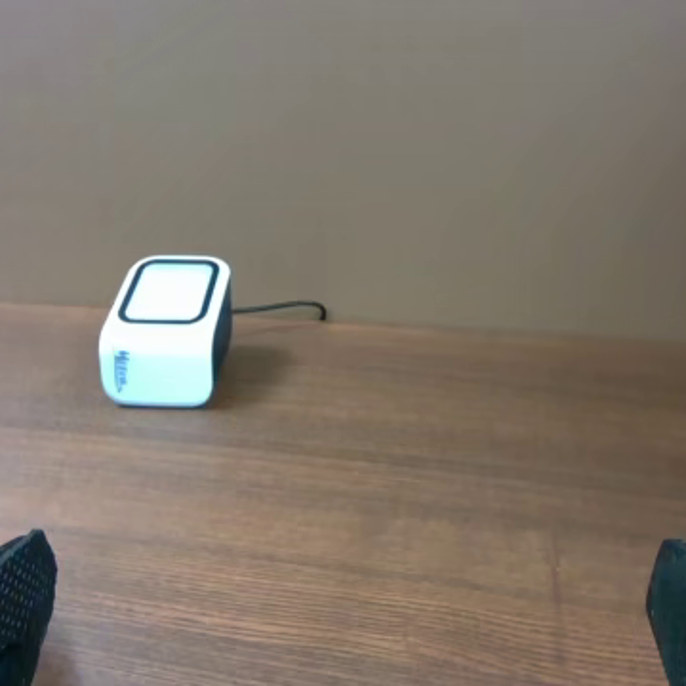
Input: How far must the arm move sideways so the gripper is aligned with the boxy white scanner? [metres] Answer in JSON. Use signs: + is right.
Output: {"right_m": -0.148}
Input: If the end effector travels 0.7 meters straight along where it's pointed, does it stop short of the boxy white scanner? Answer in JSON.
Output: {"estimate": false}
